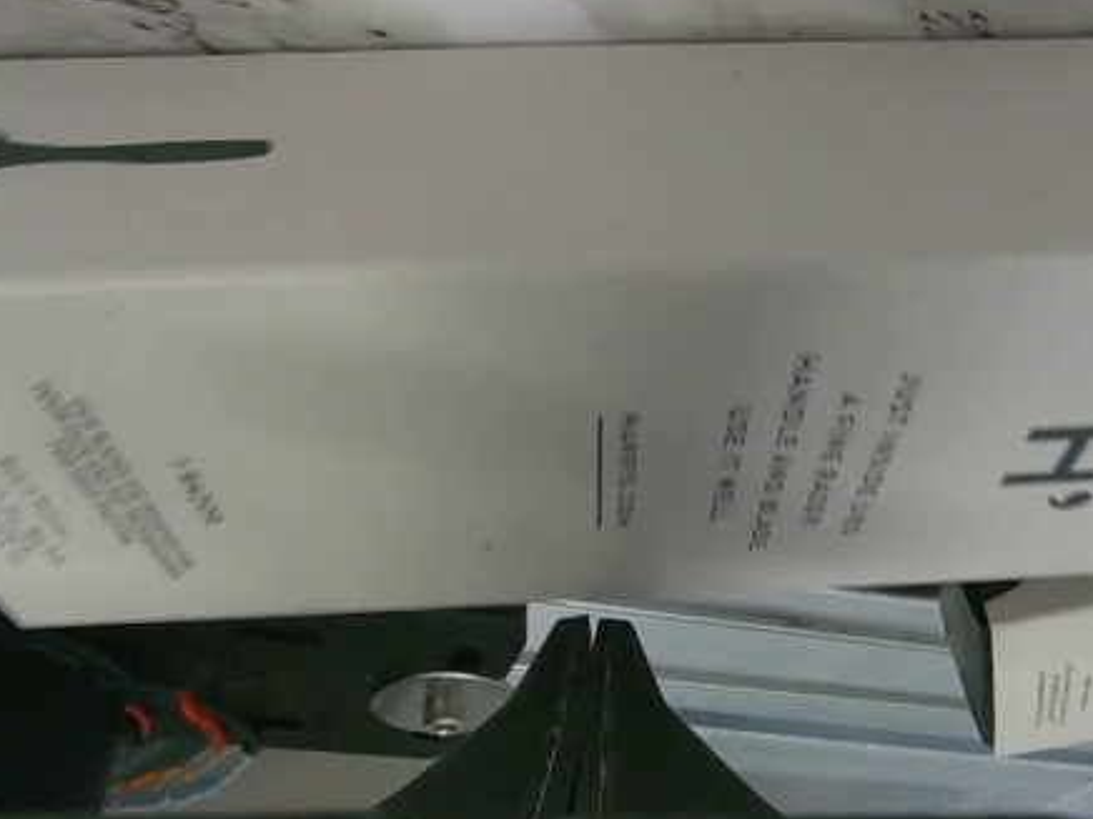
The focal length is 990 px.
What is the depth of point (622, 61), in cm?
9.9
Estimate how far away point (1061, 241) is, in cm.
8.4
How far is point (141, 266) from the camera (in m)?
0.079
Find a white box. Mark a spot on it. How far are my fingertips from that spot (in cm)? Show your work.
Where the fingertips would meet: pixel (593, 626), depth ≈ 14.9 cm
White box: pixel (507, 326), depth ≈ 8.6 cm
Ahead = object depth - fingertip depth = 8.6 - 14.9 = -6.3 cm
Right of the fingertips ≈ -0.5 cm
Down from the fingertips ≈ -3.4 cm
Straight-line distance = √(ahead² + right² + down²) = √((-6.3)² + (-0.5)² + (-3.4)²) = 7.2 cm
